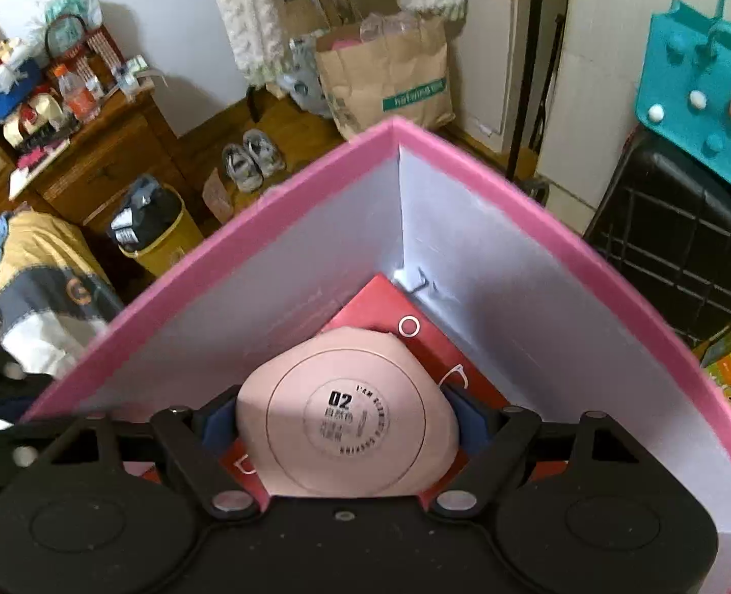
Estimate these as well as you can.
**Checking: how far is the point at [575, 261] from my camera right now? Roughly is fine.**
0.09 m

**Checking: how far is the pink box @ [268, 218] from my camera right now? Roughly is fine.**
0.11 m

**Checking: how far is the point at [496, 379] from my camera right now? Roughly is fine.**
0.17 m

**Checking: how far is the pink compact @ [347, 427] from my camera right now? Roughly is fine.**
0.11 m

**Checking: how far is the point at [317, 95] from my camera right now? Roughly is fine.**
1.01 m

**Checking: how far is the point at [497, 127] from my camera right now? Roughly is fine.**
1.04 m

